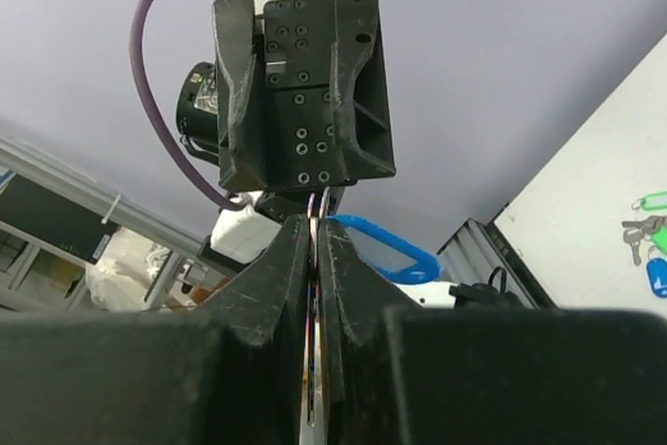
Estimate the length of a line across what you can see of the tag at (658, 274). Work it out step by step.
Physical size ≈ 4.6 cm
Edges: (654, 258), (666, 297)
Size in pixels = √((666 - 654)² + (297 - 258)²) = 41 px
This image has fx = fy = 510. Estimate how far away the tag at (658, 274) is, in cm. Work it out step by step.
Depth = focal length · physical size / size in pixels = 510 · 4.6 / 41 = 57.2 cm
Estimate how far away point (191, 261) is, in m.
1.078
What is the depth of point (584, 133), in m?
0.772
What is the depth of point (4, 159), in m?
0.753
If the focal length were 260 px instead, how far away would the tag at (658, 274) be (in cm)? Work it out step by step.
Depth = focal length · physical size / size in pixels = 260 · 4.6 / 41 = 29.2 cm
